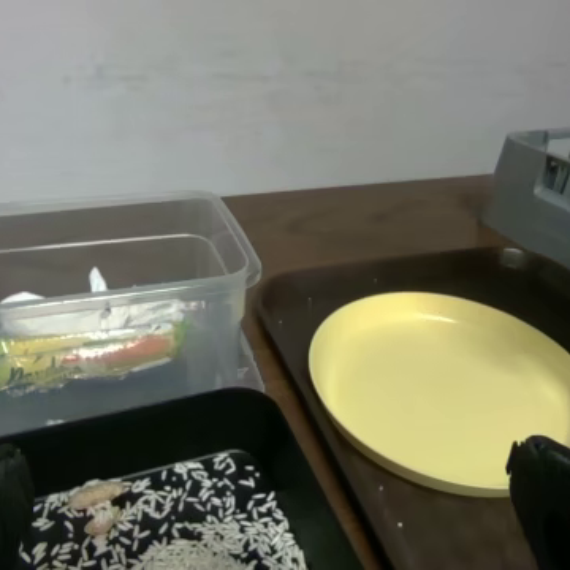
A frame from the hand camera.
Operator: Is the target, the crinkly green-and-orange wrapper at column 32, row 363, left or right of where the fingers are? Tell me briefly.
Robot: My answer: left.
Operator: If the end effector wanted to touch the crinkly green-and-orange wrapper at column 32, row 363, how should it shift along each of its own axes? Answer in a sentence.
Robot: It's 11.8 cm to the left, 7.6 cm down and 14.3 cm forward in the gripper's frame.
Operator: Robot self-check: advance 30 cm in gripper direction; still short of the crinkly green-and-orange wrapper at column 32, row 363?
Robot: no
